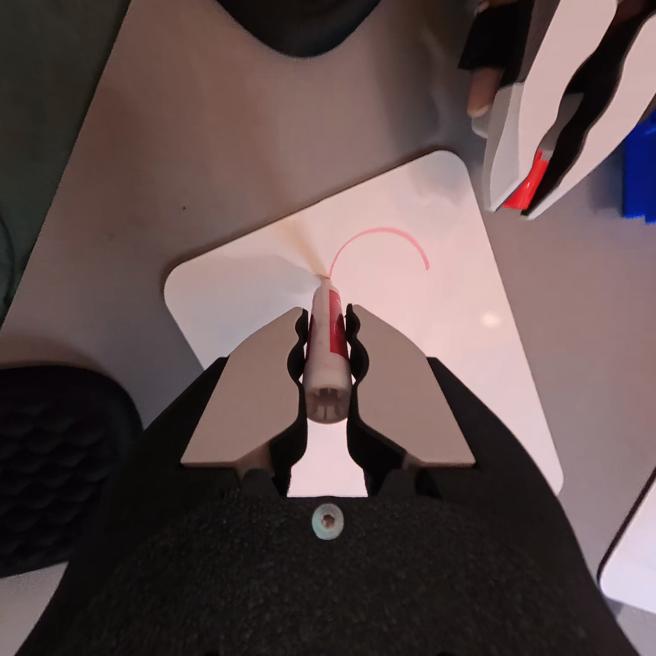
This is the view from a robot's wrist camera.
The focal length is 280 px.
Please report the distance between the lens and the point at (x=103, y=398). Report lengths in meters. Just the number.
0.168
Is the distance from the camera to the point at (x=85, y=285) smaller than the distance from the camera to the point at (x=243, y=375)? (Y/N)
N
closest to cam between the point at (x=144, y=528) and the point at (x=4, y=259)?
point at (x=144, y=528)
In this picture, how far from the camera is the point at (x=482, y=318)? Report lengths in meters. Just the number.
0.220
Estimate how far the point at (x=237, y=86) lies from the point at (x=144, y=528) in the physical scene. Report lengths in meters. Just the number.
0.224
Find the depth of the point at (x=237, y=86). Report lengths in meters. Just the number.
0.171
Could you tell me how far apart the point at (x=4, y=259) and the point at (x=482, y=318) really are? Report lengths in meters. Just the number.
0.313
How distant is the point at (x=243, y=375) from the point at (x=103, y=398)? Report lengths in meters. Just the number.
0.139
